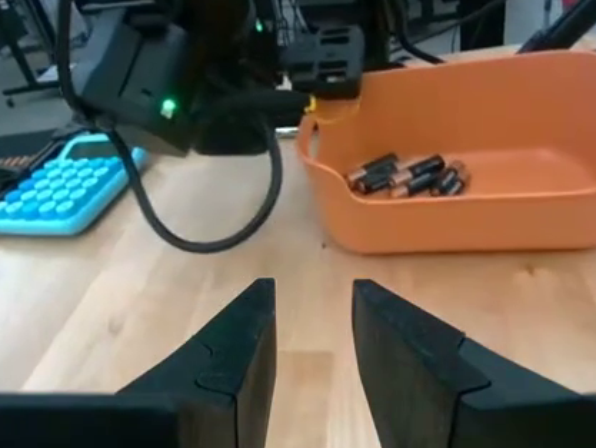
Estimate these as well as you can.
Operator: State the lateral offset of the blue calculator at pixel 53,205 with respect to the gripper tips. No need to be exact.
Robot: That's 0.21 m to the left.
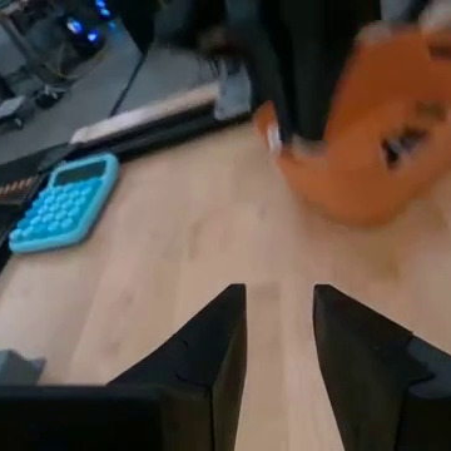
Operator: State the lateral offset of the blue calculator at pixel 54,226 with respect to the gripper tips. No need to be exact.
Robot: That's 0.24 m to the left.
